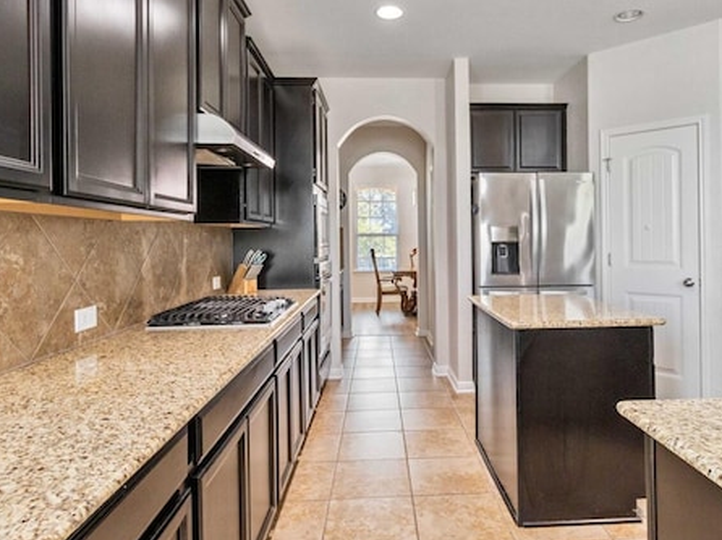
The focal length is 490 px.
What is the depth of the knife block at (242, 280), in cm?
325.4
